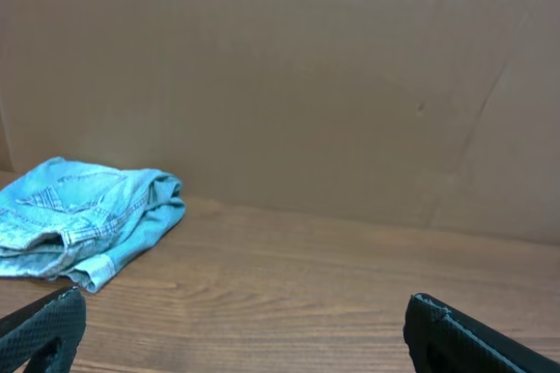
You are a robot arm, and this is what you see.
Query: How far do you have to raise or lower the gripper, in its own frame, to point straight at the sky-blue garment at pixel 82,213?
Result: You'd move 14.0 cm down.
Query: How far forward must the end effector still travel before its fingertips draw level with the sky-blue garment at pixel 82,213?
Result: 28.7 cm forward.
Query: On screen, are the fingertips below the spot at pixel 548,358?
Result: No.
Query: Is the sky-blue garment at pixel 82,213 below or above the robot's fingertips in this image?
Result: The sky-blue garment at pixel 82,213 appears above the robot's fingertips in the image.
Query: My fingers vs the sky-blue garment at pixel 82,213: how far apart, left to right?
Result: It comes to 20.5 cm to the left.
